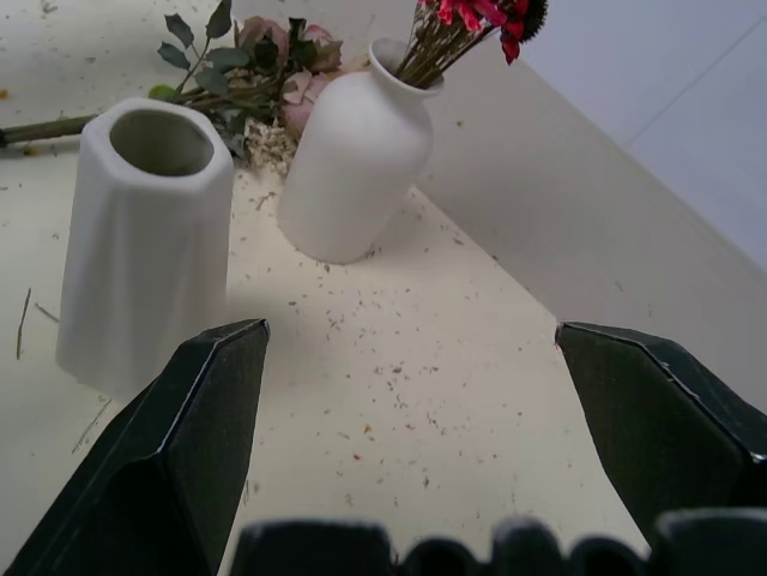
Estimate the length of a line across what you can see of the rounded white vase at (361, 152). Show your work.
Actual span ~ 7.1 cm
Edge pixels: (310, 120), (411, 184)
Span in the image = sqrt((411 - 310)**2 + (184 - 120)**2) = 120 px
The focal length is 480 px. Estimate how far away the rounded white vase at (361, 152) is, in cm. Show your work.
Depth = focal length * actual span / span in the image = 480 * 7.1 / 120 = 28.4 cm
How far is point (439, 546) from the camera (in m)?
0.052
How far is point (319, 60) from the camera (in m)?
0.351
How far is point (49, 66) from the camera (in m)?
0.329
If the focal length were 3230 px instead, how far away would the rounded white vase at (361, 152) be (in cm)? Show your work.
Depth = focal length * actual span / span in the image = 3230 * 7.1 / 120 = 191.1 cm
